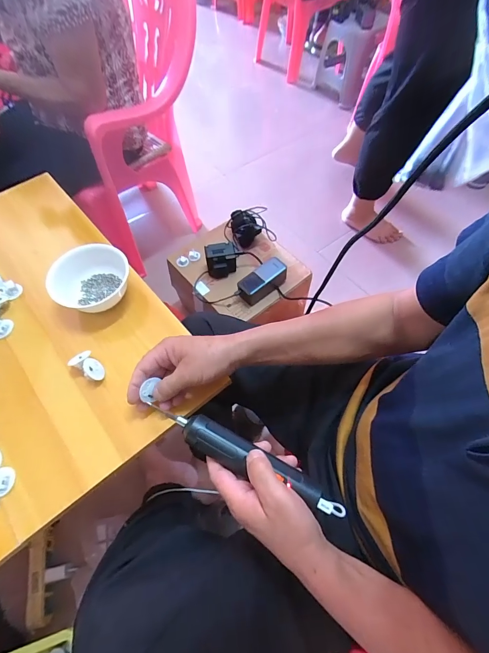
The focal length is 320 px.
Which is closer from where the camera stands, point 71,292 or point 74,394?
point 74,394

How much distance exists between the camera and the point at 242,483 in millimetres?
325

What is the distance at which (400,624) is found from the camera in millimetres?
256

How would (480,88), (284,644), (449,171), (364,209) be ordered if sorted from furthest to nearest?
(364,209)
(449,171)
(480,88)
(284,644)

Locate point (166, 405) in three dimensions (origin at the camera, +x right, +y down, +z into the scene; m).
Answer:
(-0.098, 0.102, 0.402)

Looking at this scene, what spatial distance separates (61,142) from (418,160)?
3.115ft

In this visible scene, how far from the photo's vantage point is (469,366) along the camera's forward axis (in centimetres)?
26.2

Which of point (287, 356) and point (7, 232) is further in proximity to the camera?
point (7, 232)

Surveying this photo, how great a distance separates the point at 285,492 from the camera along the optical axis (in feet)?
0.968

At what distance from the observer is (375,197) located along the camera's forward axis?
3.768 feet

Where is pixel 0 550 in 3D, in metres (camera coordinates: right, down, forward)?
(-0.268, 0.248, 0.348)

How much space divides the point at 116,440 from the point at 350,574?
0.302 m

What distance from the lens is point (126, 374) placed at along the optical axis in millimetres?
454

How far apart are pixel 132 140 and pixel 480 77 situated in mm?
787

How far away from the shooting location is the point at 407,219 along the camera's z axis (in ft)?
4.075

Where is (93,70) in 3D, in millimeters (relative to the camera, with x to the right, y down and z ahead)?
(-328, -551, 744)

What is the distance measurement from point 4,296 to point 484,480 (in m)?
0.632

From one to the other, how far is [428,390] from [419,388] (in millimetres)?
14

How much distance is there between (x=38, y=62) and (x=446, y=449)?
1054mm

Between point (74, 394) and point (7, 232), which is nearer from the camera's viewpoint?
point (74, 394)

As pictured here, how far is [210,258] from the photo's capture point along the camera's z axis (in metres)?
0.827

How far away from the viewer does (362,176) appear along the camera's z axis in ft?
3.495

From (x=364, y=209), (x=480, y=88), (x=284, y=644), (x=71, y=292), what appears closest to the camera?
(x=284, y=644)
